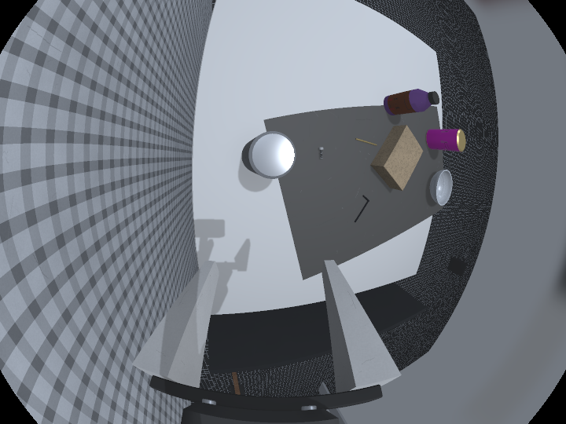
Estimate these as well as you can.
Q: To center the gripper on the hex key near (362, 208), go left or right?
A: Right, that's it.
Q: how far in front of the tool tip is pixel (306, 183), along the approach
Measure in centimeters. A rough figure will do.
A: 30 cm.
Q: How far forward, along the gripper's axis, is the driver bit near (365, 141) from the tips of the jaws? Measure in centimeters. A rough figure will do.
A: Roughly 37 cm ahead of the tips.
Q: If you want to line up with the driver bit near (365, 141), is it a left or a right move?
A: It's right for the driver bit near (365, 141).
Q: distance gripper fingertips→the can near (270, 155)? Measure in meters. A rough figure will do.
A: About 0.18 m.
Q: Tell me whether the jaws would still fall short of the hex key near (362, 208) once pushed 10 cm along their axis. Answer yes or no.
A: Yes.
